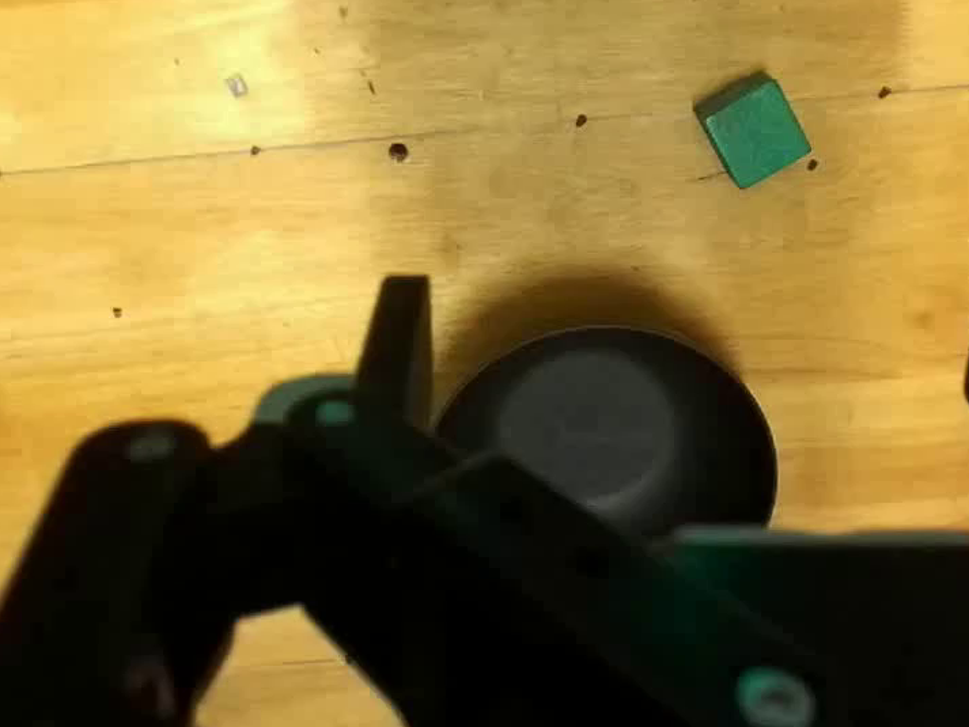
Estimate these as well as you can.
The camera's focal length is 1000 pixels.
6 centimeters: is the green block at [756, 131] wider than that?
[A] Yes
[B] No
B
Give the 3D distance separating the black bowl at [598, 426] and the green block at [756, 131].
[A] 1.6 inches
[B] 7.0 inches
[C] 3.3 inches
B
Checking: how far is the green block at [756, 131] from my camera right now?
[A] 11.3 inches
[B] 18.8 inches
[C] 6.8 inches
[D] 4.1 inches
B
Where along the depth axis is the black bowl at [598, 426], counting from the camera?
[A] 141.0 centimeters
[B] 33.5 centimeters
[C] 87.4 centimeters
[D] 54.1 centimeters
D
